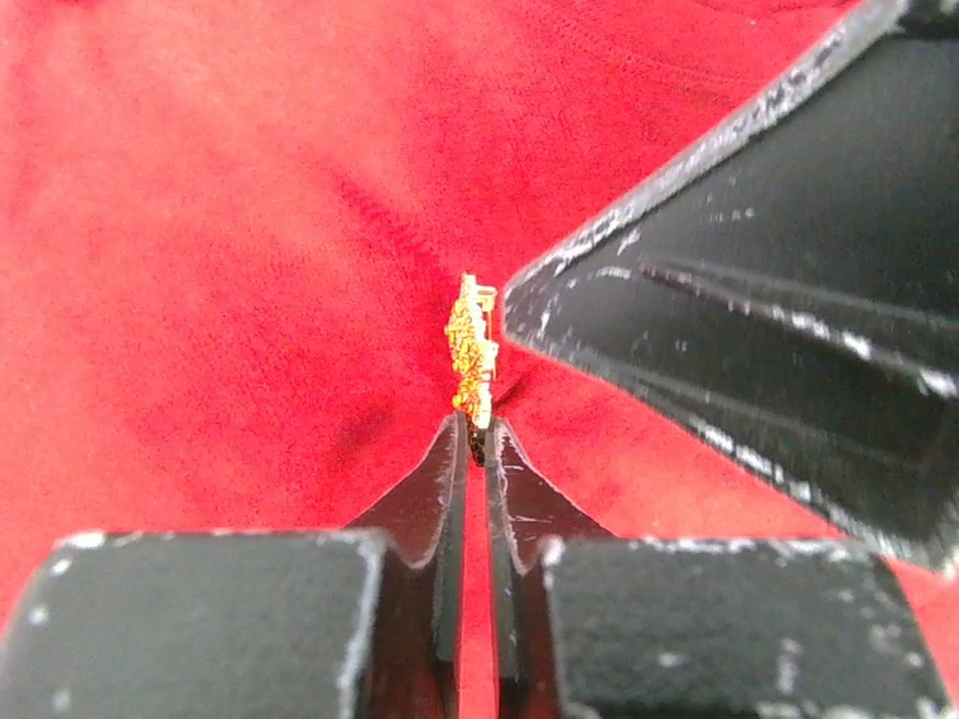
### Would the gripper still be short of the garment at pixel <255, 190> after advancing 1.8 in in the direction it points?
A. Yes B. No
A. Yes

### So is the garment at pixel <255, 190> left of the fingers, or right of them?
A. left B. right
A. left

